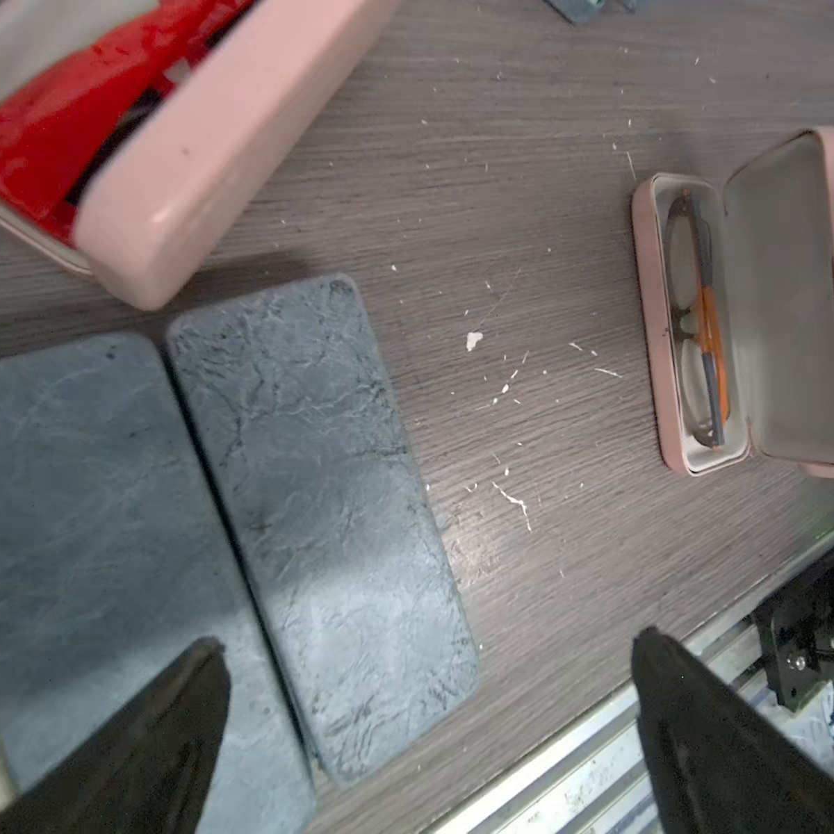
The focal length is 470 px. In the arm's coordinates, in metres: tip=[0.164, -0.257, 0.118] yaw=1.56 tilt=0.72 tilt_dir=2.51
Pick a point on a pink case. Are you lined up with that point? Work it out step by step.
Pink case: at (169, 192)
Going straight down, the gripper lands at: (330, 583)
Offset right in the picture: about -0.050 m
Offset up in the picture: about 0.093 m
Picture right, in the arm's axes = (cos(yaw), sin(yaw)) = (cos(1.56), sin(1.56)) = (0.011, 1.000)
Picture up, in the arm's axes = (-sin(yaw), cos(yaw)) = (-1.000, 0.011)
Move = offset right * picture right + offset up * picture up = -0.050 * (0.011, 1.000) + 0.093 * (-1.000, 0.011) = (-0.094, -0.049) m
Goal = tip + move = (0.164, -0.257) + (-0.094, -0.049) = (0.070, -0.306) m
Distance to move = sqrt((-0.094)^2 + (-0.049)^2) = 0.106 m
Lined up (within 0.02 m)? 0.106 >= 0.02, so no
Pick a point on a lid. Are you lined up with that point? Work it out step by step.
Lid: at (789, 206)
Going straight down, the gripper lands at: (330, 583)
Offset right in the picture: about 0.239 m
Offset up in the picture: about 0.163 m
Picture right, in the arm's axes = (cos(yaw), sin(yaw)) = (cos(1.56), sin(1.56)) = (0.011, 1.000)
Picture up, in the arm's axes = (-sin(yaw), cos(yaw)) = (-1.000, 0.011)
Move = offset right * picture right + offset up * picture up = 0.239 * (0.011, 1.000) + 0.163 * (-1.000, 0.011) = (-0.160, 0.241) m
Goal = tip + move = (0.164, -0.257) + (-0.160, 0.241) = (0.004, -0.016) m
Distance to move = sqrt((-0.160)^2 + 0.241^2) = 0.289 m
Lined up (within 0.02 m)? 0.289 >= 0.02, so no
